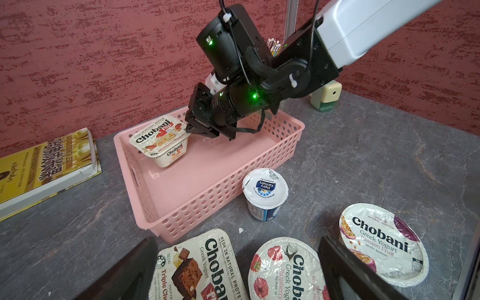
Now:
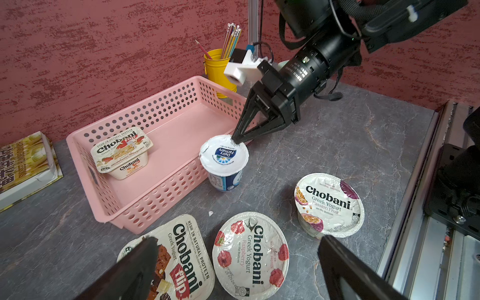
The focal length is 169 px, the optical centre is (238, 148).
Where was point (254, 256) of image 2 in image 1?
[294, 290]
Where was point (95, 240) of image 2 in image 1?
[126, 241]
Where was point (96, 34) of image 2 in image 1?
[145, 43]
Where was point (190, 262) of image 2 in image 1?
[222, 284]
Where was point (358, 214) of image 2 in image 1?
[419, 261]
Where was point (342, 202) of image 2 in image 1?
[397, 243]
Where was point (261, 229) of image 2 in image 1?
[301, 260]
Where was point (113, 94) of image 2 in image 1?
[152, 98]
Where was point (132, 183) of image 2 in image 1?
[164, 187]
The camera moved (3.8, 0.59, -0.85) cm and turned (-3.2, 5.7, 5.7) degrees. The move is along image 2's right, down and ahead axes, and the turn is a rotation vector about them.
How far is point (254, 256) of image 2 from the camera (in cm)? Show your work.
Same point in image 1: (294, 290)
Lens distortion: small, but non-square pixels can throw off triangulation
Depth by eye ≈ 21.8 cm
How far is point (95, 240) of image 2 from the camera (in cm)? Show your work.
Same point in image 1: (126, 241)
Lens distortion: small, but non-square pixels can throw off triangulation
Depth by eye ≈ 28.8 cm
